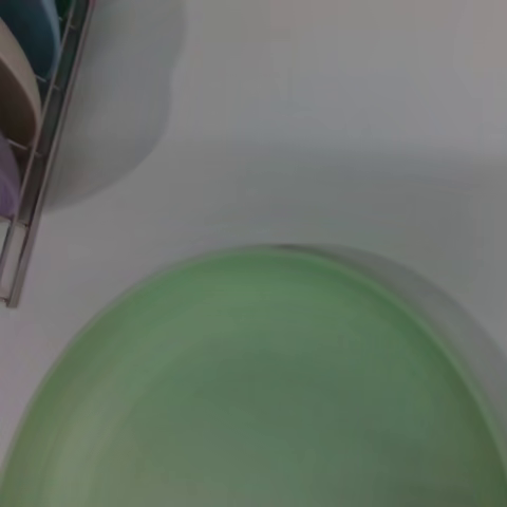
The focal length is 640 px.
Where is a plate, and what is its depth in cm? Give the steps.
Location: (257, 377)
Edges: (48, 377), (469, 377)
Span in the image = 469 - 48 = 421 px
Physical span ~ 16.6 cm
Depth = focal length * physical span / span in the image = 640 * 16.6 / 421 = 25.2 cm
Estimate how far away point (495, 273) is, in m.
0.237
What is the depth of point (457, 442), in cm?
21.7
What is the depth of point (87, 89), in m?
0.316
